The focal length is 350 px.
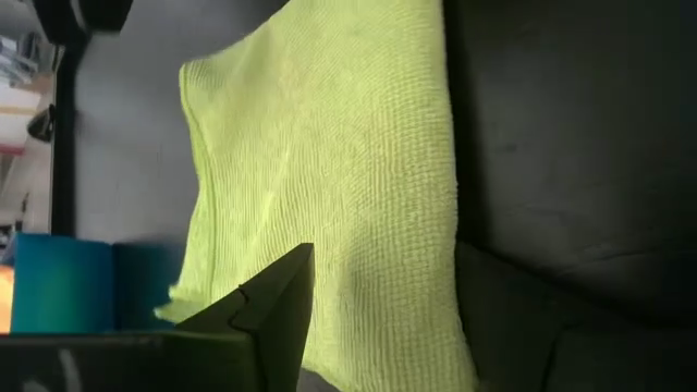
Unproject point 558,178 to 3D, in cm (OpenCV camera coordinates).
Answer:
(5.2, -0.5, 8.7)

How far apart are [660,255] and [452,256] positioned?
4.5 cm

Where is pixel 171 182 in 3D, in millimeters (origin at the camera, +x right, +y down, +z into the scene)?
(-123, -12, 239)

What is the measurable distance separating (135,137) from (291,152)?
21.1 centimetres

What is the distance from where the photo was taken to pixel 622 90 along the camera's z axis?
0.079m

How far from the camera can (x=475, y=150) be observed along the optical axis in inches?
4.00

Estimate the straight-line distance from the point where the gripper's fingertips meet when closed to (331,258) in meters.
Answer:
0.023

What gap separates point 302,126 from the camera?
14.8 cm

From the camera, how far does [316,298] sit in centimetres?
12.9

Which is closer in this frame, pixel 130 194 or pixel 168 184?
pixel 168 184

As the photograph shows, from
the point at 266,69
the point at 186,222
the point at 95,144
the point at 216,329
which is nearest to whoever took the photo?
the point at 216,329

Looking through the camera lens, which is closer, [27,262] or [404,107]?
[404,107]

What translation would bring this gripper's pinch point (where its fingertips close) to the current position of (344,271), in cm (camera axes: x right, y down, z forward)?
(-1.2, 0.5, 0.9)

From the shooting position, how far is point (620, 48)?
0.263ft

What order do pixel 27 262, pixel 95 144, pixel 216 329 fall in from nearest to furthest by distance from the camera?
1. pixel 216 329
2. pixel 27 262
3. pixel 95 144

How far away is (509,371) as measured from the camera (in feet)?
0.242

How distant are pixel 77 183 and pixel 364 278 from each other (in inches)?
17.86

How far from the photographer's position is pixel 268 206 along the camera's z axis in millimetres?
158

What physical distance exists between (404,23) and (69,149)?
51.9cm

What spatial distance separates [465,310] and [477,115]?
0.055 meters

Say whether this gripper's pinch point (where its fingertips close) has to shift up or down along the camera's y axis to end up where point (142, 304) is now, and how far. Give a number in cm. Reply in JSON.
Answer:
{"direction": "down", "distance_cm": 6.0}

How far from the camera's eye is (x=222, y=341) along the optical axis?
0.155 feet

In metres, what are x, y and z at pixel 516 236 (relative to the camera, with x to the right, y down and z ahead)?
(0.044, 0.010, 0.093)

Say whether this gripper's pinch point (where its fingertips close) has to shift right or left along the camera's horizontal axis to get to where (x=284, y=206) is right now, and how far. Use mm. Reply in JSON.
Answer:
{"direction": "left", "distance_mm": 38}

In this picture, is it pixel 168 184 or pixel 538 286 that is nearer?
pixel 538 286

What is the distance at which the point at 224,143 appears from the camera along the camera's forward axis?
180 mm

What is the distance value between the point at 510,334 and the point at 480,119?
5.9 centimetres
